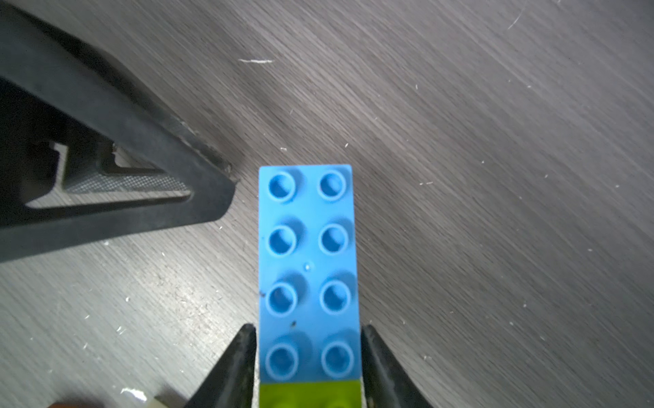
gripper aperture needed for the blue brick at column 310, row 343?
Roughly 3.3 cm.
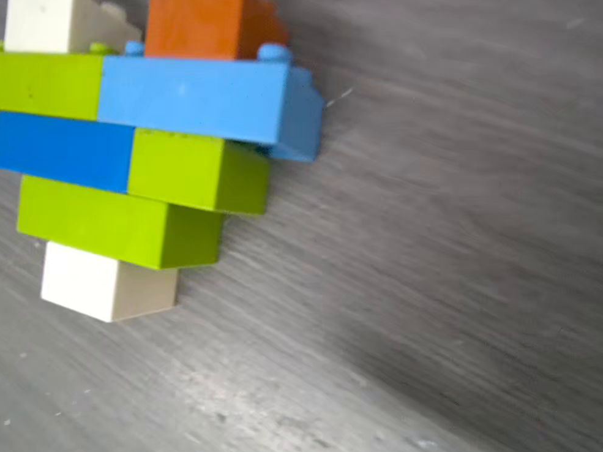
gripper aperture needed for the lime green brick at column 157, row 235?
Roughly 1.9 cm.
